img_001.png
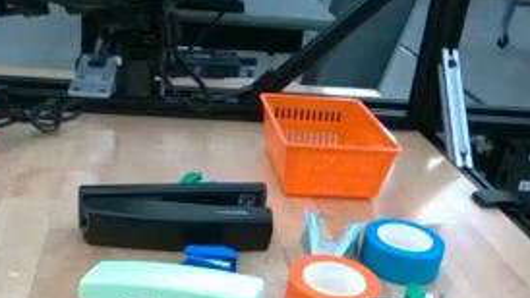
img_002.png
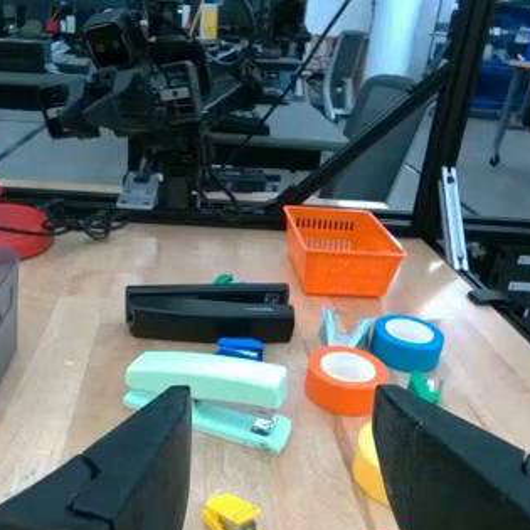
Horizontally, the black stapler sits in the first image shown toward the left.
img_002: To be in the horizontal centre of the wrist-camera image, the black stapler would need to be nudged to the right.
